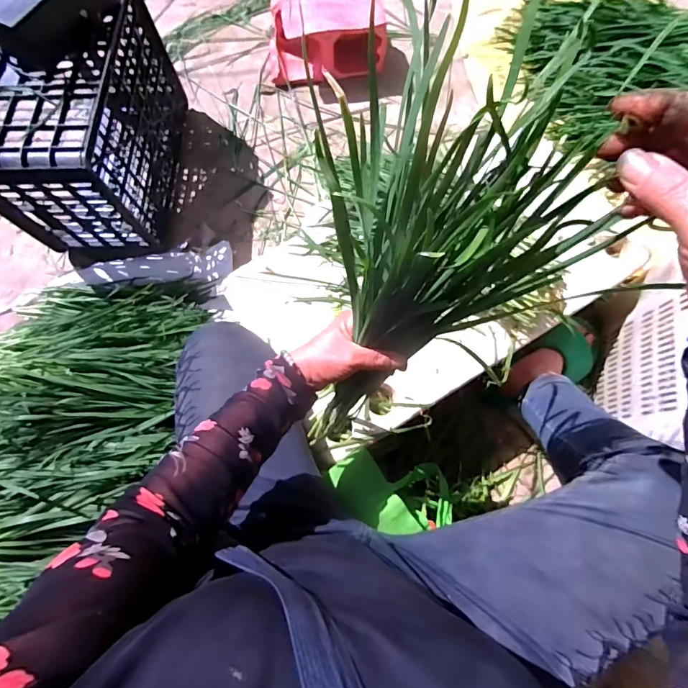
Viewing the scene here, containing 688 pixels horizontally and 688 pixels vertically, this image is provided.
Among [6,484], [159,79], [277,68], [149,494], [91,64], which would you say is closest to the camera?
[149,494]

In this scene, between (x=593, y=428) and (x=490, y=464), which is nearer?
(x=593, y=428)

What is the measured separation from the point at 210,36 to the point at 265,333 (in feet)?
3.399

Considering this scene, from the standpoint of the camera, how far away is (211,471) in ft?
1.154

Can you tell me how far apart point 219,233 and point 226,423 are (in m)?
0.696

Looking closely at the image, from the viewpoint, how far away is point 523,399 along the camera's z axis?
71.8 centimetres

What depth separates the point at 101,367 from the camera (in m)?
0.722

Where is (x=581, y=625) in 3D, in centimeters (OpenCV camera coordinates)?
(21.7, 25.8, 40.6)

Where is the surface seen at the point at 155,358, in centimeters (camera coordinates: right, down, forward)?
(-36.5, 2.5, 75.9)

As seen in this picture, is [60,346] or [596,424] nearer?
[596,424]

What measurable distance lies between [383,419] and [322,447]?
10.4 centimetres

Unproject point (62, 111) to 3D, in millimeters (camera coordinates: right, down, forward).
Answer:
(-509, -420, 670)

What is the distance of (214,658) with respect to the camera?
19.3cm

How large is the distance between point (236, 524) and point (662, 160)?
481 mm

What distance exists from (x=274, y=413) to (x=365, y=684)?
0.742ft

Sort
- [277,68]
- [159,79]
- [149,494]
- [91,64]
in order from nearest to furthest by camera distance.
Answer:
1. [149,494]
2. [91,64]
3. [159,79]
4. [277,68]

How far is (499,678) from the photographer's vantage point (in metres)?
0.211

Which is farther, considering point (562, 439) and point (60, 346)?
point (60, 346)

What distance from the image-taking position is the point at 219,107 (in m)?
1.050

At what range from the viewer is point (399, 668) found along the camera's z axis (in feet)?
0.719

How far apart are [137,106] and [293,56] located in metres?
0.479

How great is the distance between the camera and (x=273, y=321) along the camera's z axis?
0.660 m

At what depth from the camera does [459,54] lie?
1080mm
